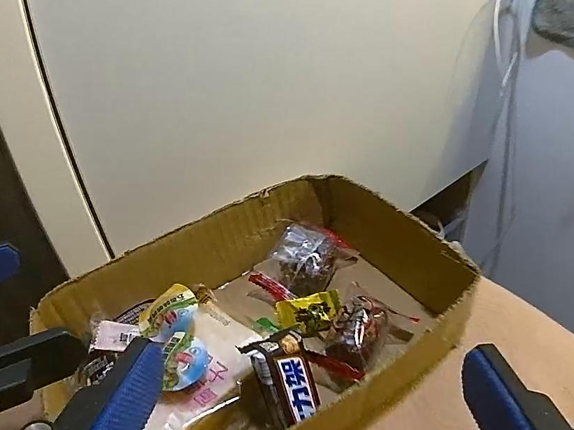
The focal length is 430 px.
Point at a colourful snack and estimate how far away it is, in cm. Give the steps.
Position in the image: (277, 358)
Endpoints: (260, 388), (310, 369)
Apparent size = sqrt((310 - 260)^2 + (388 - 369)^2) = 53 px
Actual size ≈ 2.9 cm
Depth = focal length * actual size / apparent size = 430 * 2.9 / 53 = 23.5 cm
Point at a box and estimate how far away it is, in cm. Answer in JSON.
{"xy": [425, 273], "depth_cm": 29.7}
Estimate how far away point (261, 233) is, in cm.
34.8
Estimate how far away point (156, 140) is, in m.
0.318
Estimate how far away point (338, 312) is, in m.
0.268
